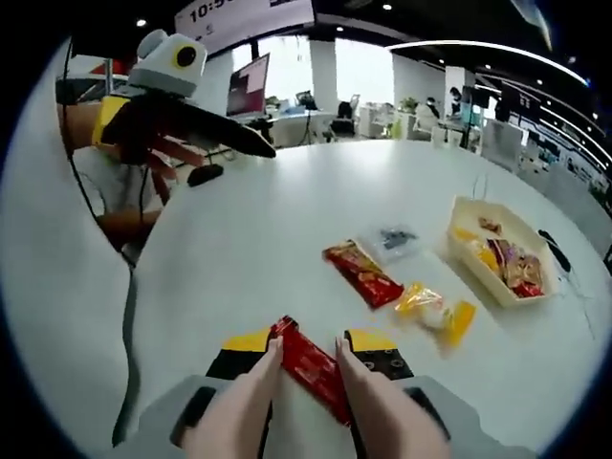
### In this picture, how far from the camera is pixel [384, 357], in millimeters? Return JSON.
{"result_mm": 72}

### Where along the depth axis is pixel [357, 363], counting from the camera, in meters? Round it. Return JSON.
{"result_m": 0.07}

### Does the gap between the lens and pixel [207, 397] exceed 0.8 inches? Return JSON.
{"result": true}

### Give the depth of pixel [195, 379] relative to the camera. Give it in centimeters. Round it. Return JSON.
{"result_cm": 5}

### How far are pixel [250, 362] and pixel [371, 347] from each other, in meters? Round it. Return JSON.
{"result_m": 0.05}

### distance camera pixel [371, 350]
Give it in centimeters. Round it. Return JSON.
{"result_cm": 8}

